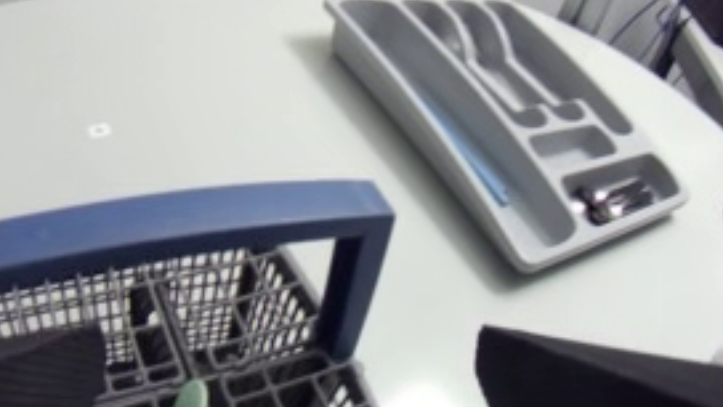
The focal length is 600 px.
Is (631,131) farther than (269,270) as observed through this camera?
Yes

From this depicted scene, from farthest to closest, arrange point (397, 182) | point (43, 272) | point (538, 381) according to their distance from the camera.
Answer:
point (397, 182) > point (43, 272) > point (538, 381)

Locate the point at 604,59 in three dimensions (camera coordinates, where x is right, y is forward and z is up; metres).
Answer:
(0.376, 0.853, 0.215)

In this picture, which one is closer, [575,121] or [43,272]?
[43,272]

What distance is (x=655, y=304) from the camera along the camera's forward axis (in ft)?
1.64

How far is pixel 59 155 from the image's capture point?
1.432 ft

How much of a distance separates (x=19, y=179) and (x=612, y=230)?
0.50 meters

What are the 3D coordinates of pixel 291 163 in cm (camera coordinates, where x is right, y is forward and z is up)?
(-5.9, 50.3, 3.3)

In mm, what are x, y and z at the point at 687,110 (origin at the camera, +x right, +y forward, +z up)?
(503, 822, 137)

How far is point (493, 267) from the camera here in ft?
1.57

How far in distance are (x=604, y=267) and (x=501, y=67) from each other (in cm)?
29.1

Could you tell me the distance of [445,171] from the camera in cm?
52.2

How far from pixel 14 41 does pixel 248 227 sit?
1.706 feet

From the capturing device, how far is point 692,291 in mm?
527

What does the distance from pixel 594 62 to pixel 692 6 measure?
1.975 feet

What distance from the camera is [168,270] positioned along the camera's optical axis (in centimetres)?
27.1

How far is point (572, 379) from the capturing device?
0.08 meters

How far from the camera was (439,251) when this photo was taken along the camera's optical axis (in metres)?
0.48

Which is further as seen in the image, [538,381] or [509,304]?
[509,304]

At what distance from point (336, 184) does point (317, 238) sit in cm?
1.9

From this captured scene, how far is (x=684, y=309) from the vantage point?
50.4 cm

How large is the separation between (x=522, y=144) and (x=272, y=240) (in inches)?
16.36

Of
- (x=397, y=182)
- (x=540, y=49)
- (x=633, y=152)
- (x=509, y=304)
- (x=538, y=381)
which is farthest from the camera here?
(x=540, y=49)
